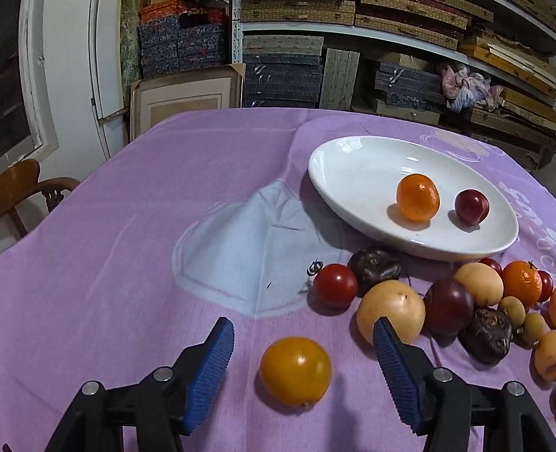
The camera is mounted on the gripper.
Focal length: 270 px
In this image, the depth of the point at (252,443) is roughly 10.9 centimeters.
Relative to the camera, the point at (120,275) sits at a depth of 21.0 centimeters.
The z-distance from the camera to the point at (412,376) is 6.7 centimeters.
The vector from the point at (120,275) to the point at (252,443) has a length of 17.9 centimeters.
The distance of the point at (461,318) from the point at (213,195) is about 27.5 centimeters.
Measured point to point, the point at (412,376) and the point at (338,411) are 8.1 centimeters apart.
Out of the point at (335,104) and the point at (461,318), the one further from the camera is the point at (335,104).
